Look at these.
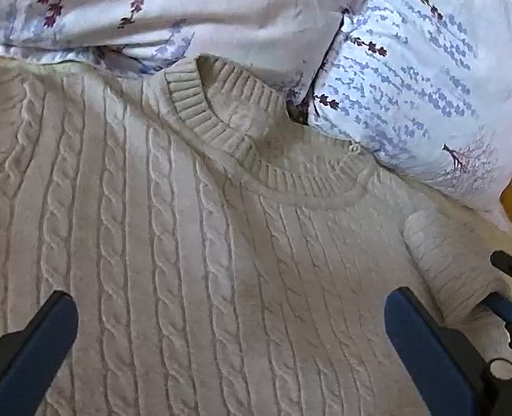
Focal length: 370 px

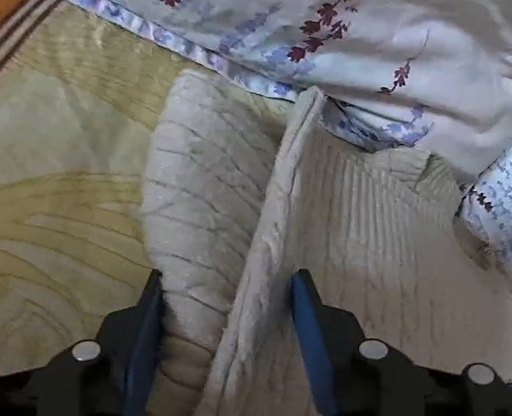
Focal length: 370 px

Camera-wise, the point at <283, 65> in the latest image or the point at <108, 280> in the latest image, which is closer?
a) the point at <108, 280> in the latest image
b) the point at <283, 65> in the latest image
a
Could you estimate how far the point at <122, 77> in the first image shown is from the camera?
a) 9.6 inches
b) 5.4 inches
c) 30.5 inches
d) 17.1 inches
a
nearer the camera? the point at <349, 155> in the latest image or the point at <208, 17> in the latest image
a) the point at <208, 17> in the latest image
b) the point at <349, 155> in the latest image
a
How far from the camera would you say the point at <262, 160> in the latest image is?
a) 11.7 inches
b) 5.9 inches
b
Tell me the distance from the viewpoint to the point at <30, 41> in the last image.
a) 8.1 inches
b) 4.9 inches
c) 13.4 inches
b
